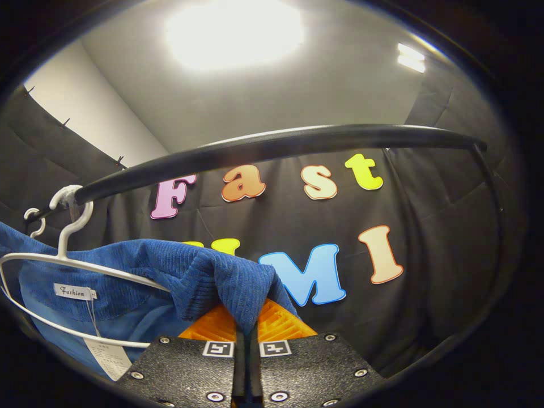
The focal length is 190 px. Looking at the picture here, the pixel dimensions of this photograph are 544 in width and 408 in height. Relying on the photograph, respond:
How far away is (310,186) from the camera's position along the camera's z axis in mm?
915

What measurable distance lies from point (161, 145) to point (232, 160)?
2792 millimetres

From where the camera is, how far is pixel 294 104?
6.416 feet

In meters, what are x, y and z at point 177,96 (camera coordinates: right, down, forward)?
(-1.046, -1.465, 1.554)

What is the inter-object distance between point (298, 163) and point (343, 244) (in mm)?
554

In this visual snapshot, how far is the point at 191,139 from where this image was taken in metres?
2.286

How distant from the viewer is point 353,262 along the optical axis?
699 millimetres

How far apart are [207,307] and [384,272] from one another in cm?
82.6

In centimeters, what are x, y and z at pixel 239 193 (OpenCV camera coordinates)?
(-16.5, -6.1, 91.1)

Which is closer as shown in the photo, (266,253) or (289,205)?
(266,253)

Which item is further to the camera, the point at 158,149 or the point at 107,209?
the point at 158,149

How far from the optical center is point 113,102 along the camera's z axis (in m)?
1.199

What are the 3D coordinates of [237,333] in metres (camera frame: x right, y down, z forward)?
(-0.016, 0.083, 0.076)

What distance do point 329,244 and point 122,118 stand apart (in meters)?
2.597

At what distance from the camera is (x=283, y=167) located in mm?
993

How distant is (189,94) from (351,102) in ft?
6.650

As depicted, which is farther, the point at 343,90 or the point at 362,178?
the point at 343,90

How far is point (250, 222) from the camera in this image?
0.815m

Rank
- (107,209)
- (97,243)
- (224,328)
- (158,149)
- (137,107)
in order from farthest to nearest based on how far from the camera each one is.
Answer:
(158,149) → (137,107) → (107,209) → (97,243) → (224,328)

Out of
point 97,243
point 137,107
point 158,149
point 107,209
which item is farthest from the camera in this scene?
point 158,149

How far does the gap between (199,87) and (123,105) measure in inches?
42.07

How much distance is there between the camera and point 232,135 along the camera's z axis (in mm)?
2350

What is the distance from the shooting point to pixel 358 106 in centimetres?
194.2
